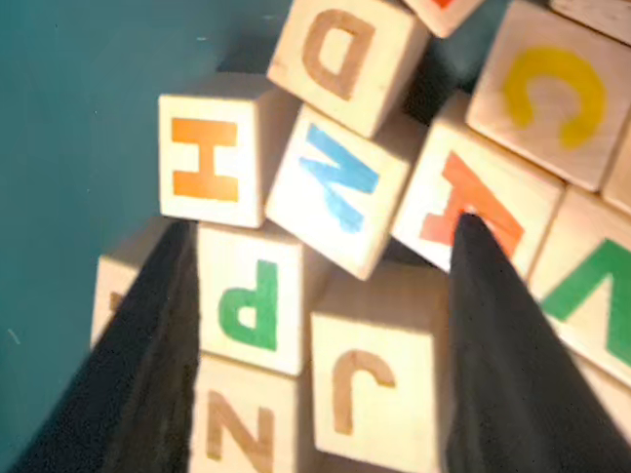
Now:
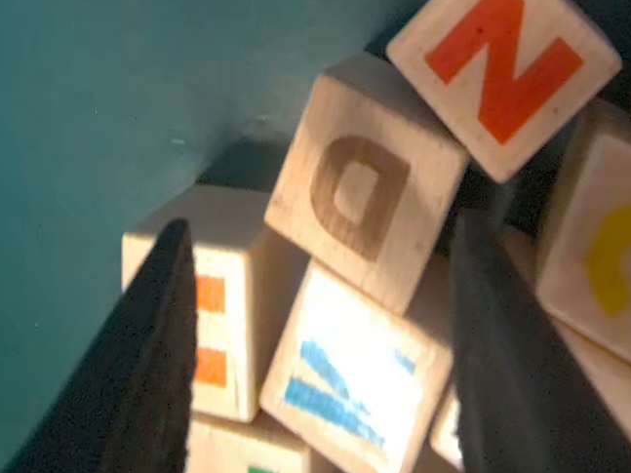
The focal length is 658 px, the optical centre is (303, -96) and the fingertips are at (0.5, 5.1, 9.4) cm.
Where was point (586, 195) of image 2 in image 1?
[503, 43]
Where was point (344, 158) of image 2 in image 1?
[326, 26]
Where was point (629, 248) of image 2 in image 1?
[532, 79]
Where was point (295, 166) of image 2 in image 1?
[290, 35]
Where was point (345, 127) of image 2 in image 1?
[327, 3]
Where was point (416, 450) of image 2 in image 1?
[381, 237]
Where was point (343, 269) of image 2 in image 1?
[326, 108]
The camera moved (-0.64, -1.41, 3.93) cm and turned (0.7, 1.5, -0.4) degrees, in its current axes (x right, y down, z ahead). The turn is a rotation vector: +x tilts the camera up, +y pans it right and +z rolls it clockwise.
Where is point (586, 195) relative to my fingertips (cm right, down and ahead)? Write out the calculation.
Match in image 1: (503, 43)
Lens distortion: small
With the camera's turn undone = (503, 43) rotated by (-0.7, -1.5, 0.4) degrees = (484, 52)
Parallax in y = 52 - 195 = -143 px
Pixels from centre = 52 - (-96) = 148 px
Depth = (focal length · move down - pixels from centre · move ahead) / parallax = (658 · (-1.41) - 148 · 3.93) / (-143) = (-927.78 - 581.64) / (-143) = -1509.42 / (-143) = 10.6 cm
Right of the camera ≈ 4.6 cm
Down from the camera ≈ 4.4 cm
From the fingertips = (right, down, depth) - fingertips = (4.6, 4.4, 10.6) - (0.5, 5.1, 9.4) = (4.1, -0.7, 1.2) cm
Is that point where the fingertips would close? maybe
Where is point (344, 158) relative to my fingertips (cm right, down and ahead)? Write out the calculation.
Match in image 1: (326, 26)
Lens distortion: small
With the camera's turn undone = (326, 26) rotated by (-0.7, -1.5, 0.4) degrees = (308, 34)
Parallax in y = 34 - 158 = -124 px
Pixels from centre = 34 - (-96) = 130 px
Depth = (focal length · move down - pixels from centre · move ahead) / parallax = (658 · (-1.41) - 130 · 3.93) / (-124) = (-927.78 - 510.9) / (-124) = -1438.68 / (-124) = 11.6 cm
Right of the camera ≈ 0.7 cm
Down from the camera ≈ 4.2 cm
From the fingertips = (right, down, depth) - fingertips = (0.7, 4.2, 11.6) - (0.5, 5.1, 9.4) = (0.2, -0.9, 2.2) cm
Is that point where the fingertips would close? no
